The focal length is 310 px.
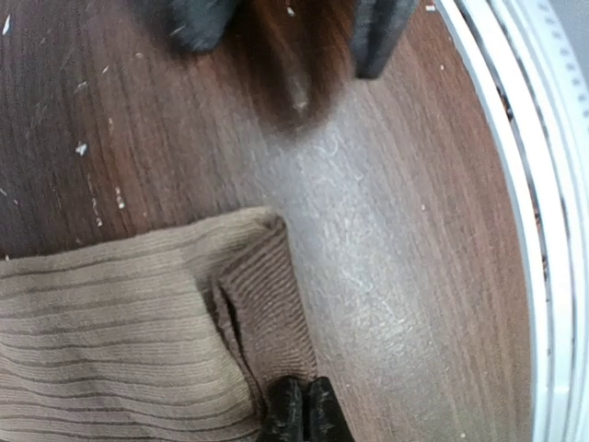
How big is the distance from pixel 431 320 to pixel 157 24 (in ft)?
0.490

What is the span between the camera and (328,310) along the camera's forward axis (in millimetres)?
100

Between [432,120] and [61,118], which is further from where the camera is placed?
[432,120]

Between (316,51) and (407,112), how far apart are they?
4.0 centimetres

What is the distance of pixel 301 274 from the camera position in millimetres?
98

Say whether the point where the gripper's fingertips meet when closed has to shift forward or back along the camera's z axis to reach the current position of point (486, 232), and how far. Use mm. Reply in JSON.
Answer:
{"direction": "forward", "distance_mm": 24}

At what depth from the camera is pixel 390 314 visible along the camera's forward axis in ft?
0.348

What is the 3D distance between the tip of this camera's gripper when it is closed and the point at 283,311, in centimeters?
2.9

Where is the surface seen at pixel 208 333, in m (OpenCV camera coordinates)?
(-0.028, 0.031, 0.086)

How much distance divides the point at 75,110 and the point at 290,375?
112mm

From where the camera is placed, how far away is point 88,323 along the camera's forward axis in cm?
7.9

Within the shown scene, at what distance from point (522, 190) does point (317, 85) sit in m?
0.108

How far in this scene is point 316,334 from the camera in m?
0.099

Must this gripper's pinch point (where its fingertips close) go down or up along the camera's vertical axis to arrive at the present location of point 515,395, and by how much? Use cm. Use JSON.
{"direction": "down", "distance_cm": 3.9}

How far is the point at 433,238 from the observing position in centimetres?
11.0

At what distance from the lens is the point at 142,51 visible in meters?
0.083

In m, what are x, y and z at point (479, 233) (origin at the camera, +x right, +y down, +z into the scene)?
(0.075, 0.001, 0.116)

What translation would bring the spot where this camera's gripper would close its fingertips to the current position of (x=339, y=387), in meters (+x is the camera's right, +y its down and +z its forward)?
(0.012, 0.004, 0.009)

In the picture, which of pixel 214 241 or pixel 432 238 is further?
pixel 432 238

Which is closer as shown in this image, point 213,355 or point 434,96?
point 213,355

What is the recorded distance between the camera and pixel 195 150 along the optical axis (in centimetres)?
8.9

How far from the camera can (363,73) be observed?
6.7 cm

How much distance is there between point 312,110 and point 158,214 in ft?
0.195

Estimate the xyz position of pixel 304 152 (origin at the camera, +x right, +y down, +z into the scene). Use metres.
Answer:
(0.001, -0.025, 0.097)

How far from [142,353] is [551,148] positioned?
0.210m
